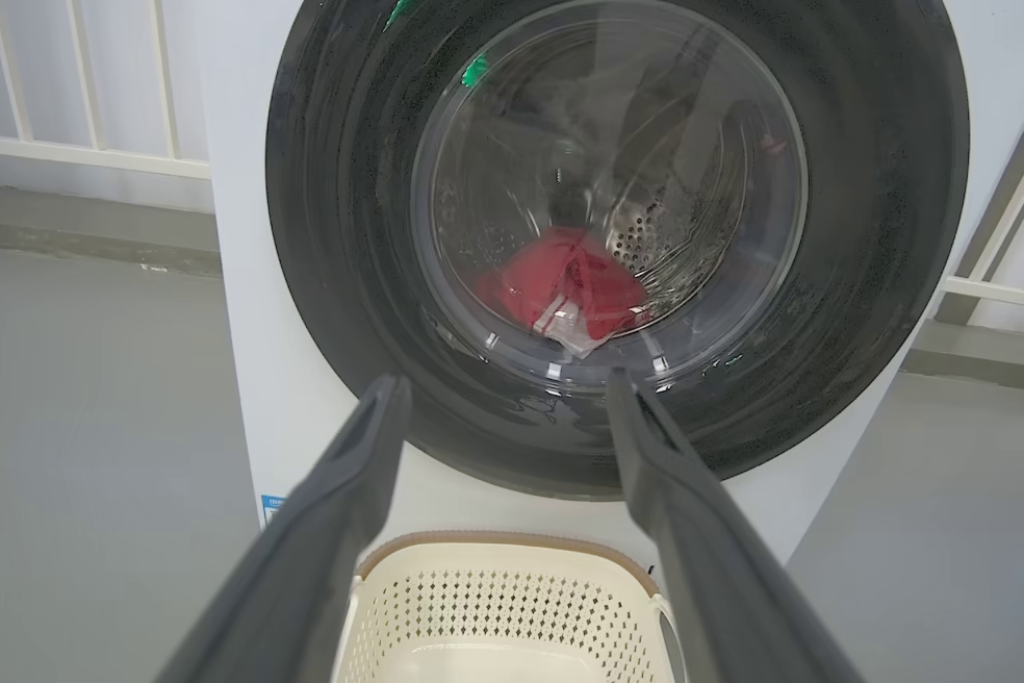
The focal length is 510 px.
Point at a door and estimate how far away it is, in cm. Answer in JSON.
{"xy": [336, 195], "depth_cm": 34.7}
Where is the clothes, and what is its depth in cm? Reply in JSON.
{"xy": [565, 292], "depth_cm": 49.3}
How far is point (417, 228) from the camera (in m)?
0.395
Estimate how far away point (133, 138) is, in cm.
105.6
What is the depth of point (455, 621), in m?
0.509
